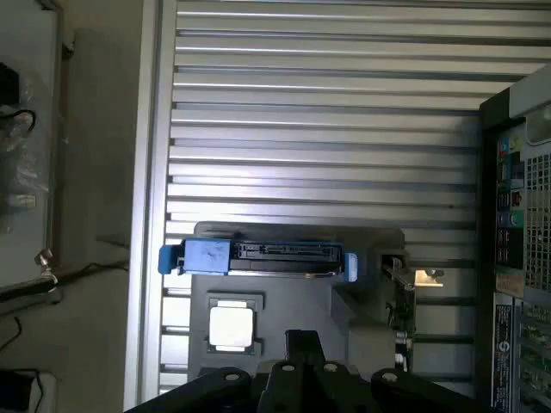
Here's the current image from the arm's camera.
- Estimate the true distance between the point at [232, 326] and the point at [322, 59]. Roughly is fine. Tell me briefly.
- The Euclidean distance from the point at [232, 326] to the point at [322, 59] measures 29 cm.
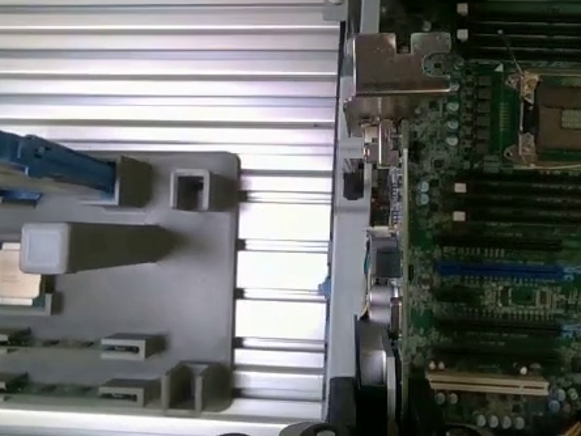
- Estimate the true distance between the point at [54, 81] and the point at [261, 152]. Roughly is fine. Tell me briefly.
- The Euclidean distance from the point at [54, 81] to the point at [261, 152] measures 19 cm.
